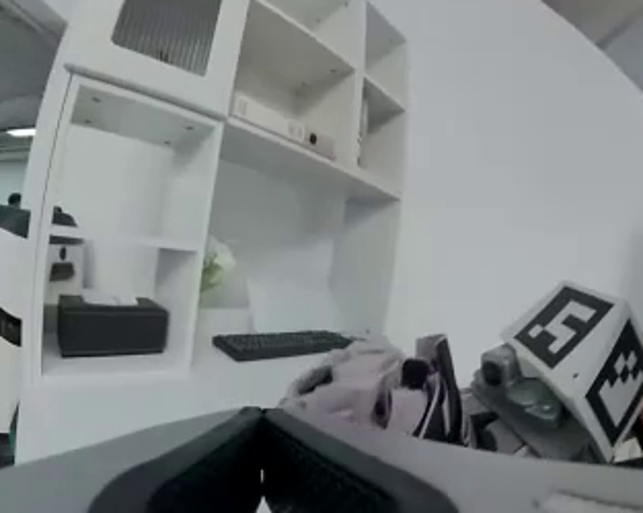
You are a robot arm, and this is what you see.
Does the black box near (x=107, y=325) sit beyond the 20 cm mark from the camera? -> Yes.
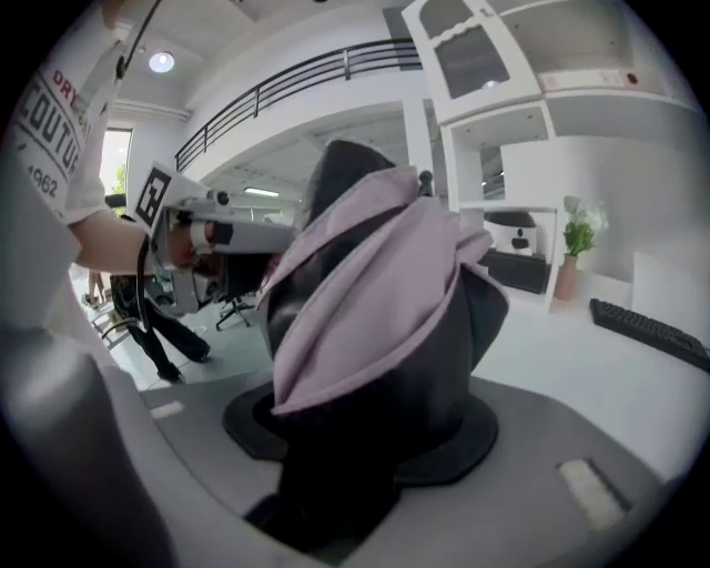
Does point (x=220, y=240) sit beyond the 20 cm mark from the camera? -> No.
